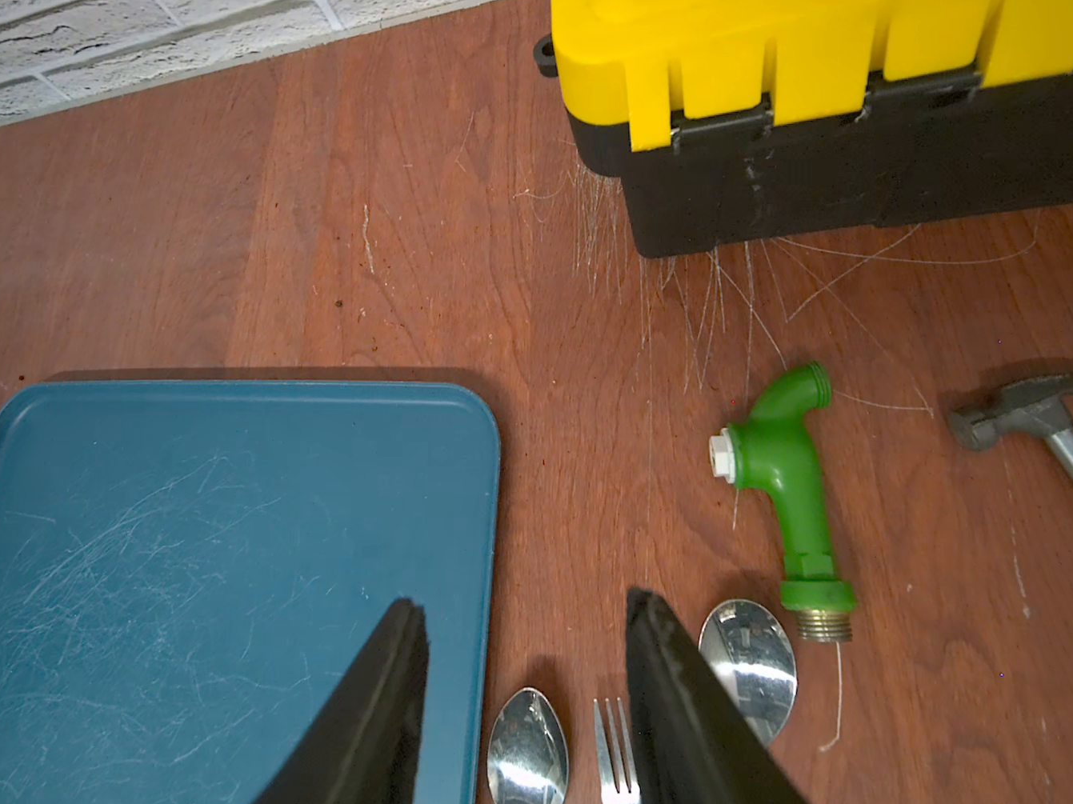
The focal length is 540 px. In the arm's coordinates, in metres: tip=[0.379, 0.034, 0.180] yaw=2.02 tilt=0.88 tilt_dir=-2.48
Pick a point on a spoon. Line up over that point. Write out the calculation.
Spoon: pixel (526, 750)
Spot straight below the gripper: (625, 591)
Error right in the image ~ -0.041 m
Error up in the image ~ -0.056 m
Image right, in the arm's axes = (cos(yaw), sin(yaw)) = (cos(2.02), sin(2.02)) = (-0.434, 0.901)
Image up, in the arm's axes = (-sin(yaw), cos(yaw)) = (-0.901, -0.434)
Move = error right * image right + error up * image up = -0.041 * (-0.434, 0.901) + (-0.056) * (-0.901, -0.434) = (0.068, -0.013) m
Target = tip + move = (0.379, 0.034) + (0.068, -0.013) = (0.447, 0.021) m
Distance to move = sqrt(0.068**2 + (-0.013)**2) = 0.069 m
Lined up before the move (within 0.02 m)? 0.069 >= 0.02, so no
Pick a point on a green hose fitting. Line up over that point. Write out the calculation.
Green hose fitting: pixel (761, 450)
Spot straight below the gripper: (625, 591)
Error right in the image ~ 0.063 m
Error up in the image ~ 0.052 m
Image right, in the arm's axes = (cos(yaw), sin(yaw)) = (cos(2.02), sin(2.02)) = (-0.434, 0.901)
Image up, in the arm's axes = (-sin(yaw), cos(yaw)) = (-0.901, -0.434)
Move = error right * image right + error up * image up = 0.063 * (-0.434, 0.901) + 0.052 * (-0.901, -0.434) = (-0.074, 0.034) m
Target = tip + move = (0.379, 0.034) + (-0.074, 0.034) = (0.305, 0.068) m
Distance to move = sqrt((-0.074)**2 + 0.034**2) = 0.081 m
Lined up before the move (within 0.02 m)? 0.081 >= 0.02, so no
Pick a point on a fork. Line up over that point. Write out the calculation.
Fork: pixel (617, 774)
Spot straight below the gripper: (625, 591)
Error right in the image ~ -0.006 m
Error up in the image ~ -0.064 m
Image right, in the arm's axes = (cos(yaw), sin(yaw)) = (cos(2.02), sin(2.02)) = (-0.434, 0.901)
Image up, in the arm's axes = (-sin(yaw), cos(yaw)) = (-0.901, -0.434)
Move = error right * image right + error up * image up = -0.006 * (-0.434, 0.901) + (-0.064) * (-0.901, -0.434) = (0.060, 0.022) m
Target = tip + move = (0.379, 0.034) + (0.060, 0.022) = (0.439, 0.056) m
Distance to move = sqrt(0.060**2 + 0.022**2) = 0.064 m
Lined up before the move (within 0.02 m)? 0.064 >= 0.02, so no
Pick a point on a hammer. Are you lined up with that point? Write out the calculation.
Hammer: pixel (1028, 406)
Spot straight below the gripper: (625, 591)
Error right in the image ~ 0.165 m
Error up in the image ~ 0.066 m
Image right, in the arm's axes = (cos(yaw), sin(yaw)) = (cos(2.02), sin(2.02)) = (-0.434, 0.901)
Image up, in the arm's axes = (-sin(yaw), cos(yaw)) = (-0.901, -0.434)
Move = error right * image right + error up * image up = 0.165 * (-0.434, 0.901) + 0.066 * (-0.901, -0.434) = (-0.131, 0.120) m
Target = tip + move = (0.379, 0.034) + (-0.131, 0.120) = (0.248, 0.154) m
Distance to move = sqrt((-0.131)**2 + 0.120**2) = 0.178 m
Lined up (within 0.02 m)? 0.178 >= 0.02, so no
